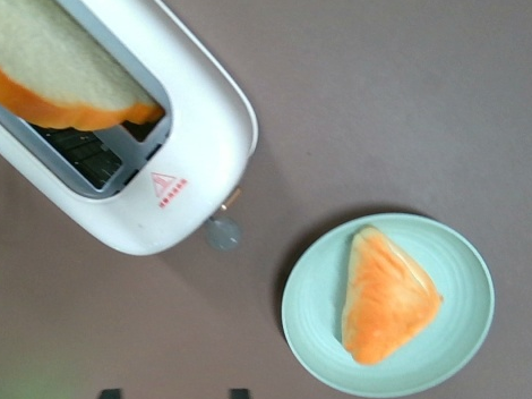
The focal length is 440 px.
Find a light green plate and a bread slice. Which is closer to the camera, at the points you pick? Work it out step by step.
Light green plate: at (312, 299), depth ≈ 45.9 cm
Bread slice: at (394, 299), depth ≈ 40.7 cm
Comparison: 40.7 < 45.9
Closer: bread slice
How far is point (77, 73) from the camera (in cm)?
23.5
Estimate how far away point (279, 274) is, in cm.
46.0
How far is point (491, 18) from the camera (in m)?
0.36
